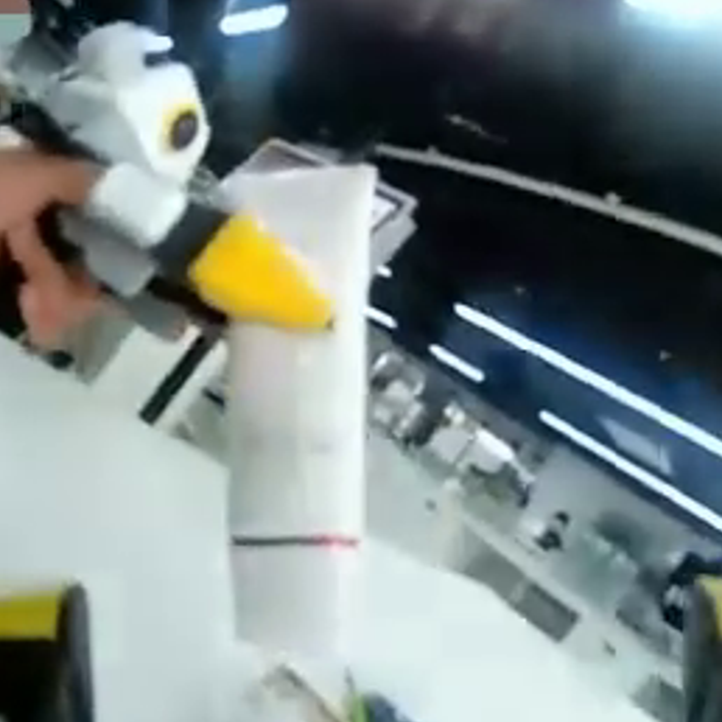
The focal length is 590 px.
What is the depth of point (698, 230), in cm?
284.1
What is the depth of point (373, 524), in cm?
298.0
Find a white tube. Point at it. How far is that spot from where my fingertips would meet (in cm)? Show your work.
Where the fingertips would meet: at (437, 580), depth ~ 12.8 cm
White tube: at (295, 407), depth ~ 18.8 cm
Ahead = object depth - fingertip depth = 18.8 - 12.8 = 6.0 cm
Right of the fingertips ~ -4.2 cm
Down from the fingertips ~ -3.4 cm
Straight-line distance = sqrt(ahead**2 + right**2 + down**2) = sqrt(6.0**2 + (-4.2)**2 + (-3.4)**2) = 8.1 cm
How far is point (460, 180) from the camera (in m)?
4.54
